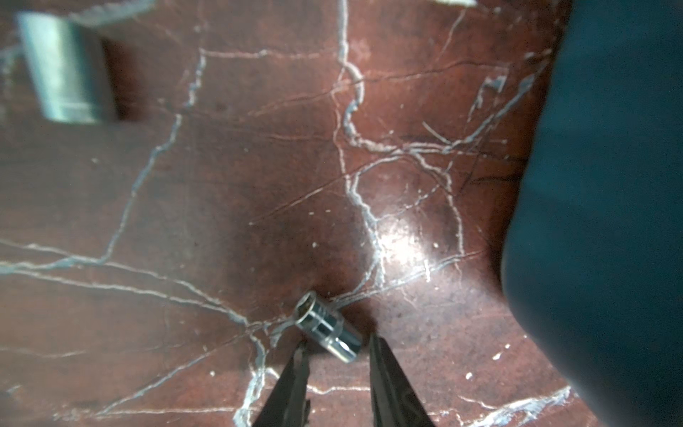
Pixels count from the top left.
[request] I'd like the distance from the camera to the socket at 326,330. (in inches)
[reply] 3.4 inches
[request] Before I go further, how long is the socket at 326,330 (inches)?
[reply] 1.2 inches
